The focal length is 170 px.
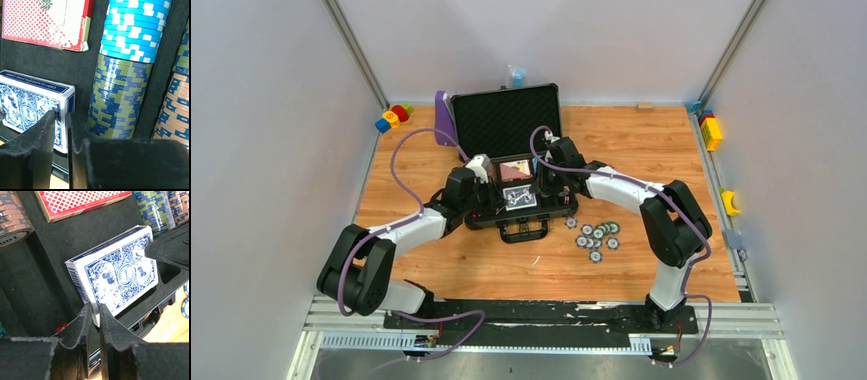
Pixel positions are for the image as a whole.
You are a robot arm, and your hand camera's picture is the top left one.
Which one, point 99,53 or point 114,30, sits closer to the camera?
point 114,30

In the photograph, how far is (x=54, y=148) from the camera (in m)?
0.166

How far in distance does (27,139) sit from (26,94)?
3.17 inches

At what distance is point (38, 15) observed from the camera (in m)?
0.139

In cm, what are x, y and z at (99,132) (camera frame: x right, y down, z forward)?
(0.3, 2.9, 13.1)

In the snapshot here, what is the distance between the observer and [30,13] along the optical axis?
0.141m

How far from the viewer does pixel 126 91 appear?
0.391 feet

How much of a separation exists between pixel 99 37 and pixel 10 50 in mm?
100

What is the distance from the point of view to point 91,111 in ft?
0.443

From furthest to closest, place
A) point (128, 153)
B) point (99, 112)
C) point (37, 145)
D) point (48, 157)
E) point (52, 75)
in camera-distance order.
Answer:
point (52, 75)
point (99, 112)
point (48, 157)
point (37, 145)
point (128, 153)

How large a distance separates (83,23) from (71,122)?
7.4 cm

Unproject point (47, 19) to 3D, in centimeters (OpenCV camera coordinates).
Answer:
(-4.0, -6.3, 13.6)

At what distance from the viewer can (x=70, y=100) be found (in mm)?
144

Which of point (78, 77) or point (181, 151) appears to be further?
point (78, 77)

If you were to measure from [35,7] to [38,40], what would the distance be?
0.027 metres

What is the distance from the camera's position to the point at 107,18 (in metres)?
0.119

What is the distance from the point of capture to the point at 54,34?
136mm
